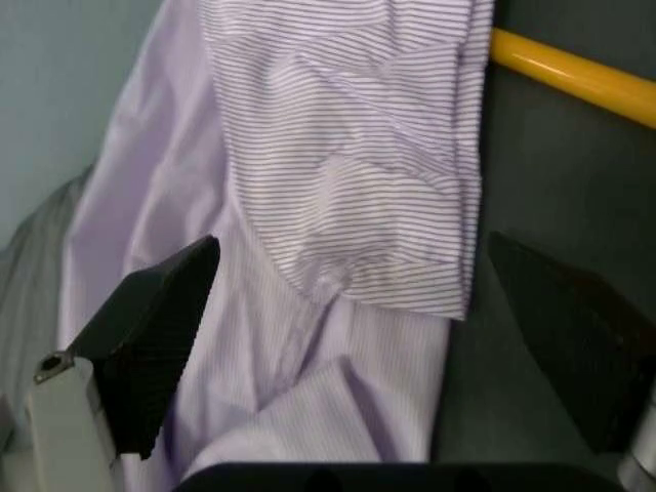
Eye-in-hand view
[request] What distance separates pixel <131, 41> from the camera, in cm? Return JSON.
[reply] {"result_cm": 41}
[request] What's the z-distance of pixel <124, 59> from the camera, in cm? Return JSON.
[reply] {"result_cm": 43}
